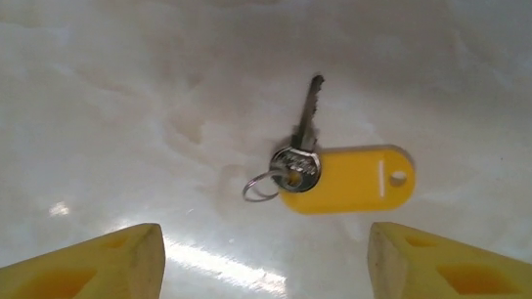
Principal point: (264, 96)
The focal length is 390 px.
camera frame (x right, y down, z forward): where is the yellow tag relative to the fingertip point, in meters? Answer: 0.036, -0.005, 0.044
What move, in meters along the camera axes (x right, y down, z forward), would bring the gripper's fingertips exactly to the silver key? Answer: 0.011, -0.013, 0.044
